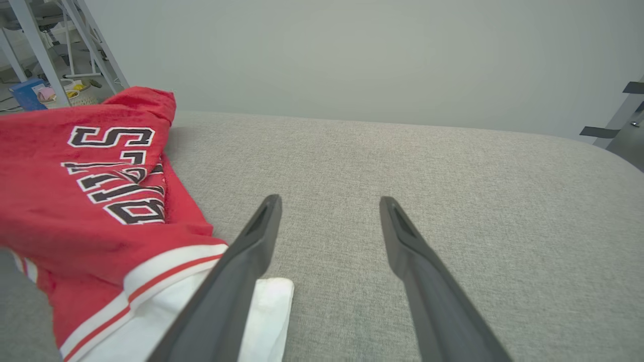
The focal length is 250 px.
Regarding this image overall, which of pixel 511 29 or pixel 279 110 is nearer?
pixel 511 29

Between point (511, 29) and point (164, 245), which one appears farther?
point (511, 29)

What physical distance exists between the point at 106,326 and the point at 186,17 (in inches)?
24.01

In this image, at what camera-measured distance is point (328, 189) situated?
0.807 feet

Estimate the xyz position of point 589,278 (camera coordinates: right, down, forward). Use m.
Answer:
(0.197, 0.072, 0.171)

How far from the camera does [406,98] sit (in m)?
0.512

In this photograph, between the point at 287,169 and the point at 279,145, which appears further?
the point at 279,145

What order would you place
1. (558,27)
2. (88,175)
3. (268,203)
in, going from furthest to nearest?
1. (558,27)
2. (88,175)
3. (268,203)

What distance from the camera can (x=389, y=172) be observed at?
0.265 metres

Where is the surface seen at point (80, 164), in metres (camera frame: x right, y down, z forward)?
(-0.207, -0.014, 0.206)

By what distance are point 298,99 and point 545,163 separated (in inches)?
18.41

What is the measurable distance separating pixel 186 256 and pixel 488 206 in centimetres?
24.9

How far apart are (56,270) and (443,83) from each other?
581 mm

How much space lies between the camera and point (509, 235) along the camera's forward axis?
0.658 ft

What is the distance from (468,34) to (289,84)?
0.359m

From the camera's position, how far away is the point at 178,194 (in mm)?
235

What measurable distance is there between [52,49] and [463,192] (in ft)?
10.186

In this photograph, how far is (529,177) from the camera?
0.840 ft

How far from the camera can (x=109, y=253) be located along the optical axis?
0.153 m

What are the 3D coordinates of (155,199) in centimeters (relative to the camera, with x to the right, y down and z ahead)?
(-13.4, 1.5, 19.8)

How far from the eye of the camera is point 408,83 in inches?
19.32

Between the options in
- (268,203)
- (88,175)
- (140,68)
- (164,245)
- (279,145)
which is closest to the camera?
(268,203)

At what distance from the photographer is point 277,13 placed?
0.474 metres
